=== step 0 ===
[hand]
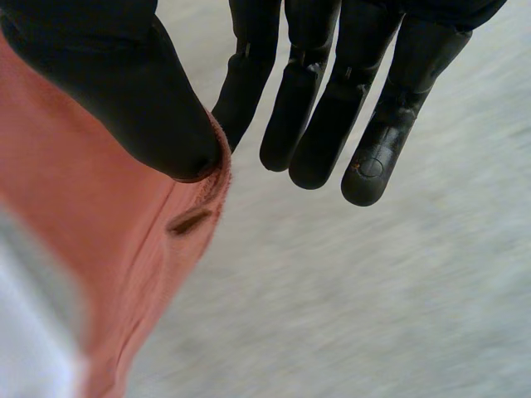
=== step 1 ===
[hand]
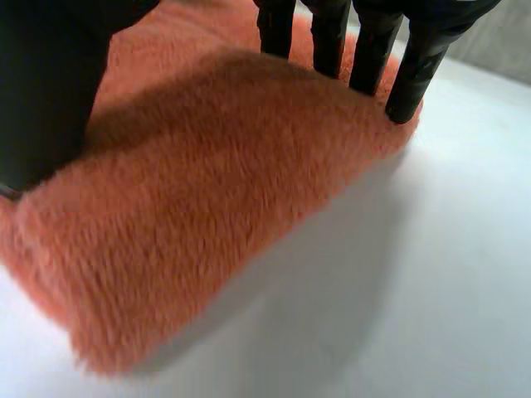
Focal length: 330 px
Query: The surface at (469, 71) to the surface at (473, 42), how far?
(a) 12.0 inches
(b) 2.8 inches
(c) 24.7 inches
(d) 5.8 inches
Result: b
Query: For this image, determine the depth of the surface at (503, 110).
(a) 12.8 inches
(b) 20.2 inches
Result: a
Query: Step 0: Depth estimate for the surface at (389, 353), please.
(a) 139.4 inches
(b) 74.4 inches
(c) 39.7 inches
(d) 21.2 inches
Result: d
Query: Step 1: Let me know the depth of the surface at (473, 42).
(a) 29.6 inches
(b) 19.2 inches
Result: b
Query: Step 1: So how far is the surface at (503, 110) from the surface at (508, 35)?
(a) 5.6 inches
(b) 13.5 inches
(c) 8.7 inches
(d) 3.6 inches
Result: c
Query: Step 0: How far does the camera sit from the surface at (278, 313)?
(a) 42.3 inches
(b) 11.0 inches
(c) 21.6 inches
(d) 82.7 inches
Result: c
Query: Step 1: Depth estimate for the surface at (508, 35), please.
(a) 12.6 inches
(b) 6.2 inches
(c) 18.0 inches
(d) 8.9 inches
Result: c
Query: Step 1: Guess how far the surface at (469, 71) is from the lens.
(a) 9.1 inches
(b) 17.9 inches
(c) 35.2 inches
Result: b
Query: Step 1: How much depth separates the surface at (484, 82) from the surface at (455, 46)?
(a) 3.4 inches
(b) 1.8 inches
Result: a
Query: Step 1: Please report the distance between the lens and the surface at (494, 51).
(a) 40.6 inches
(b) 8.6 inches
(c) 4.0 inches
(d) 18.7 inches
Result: d
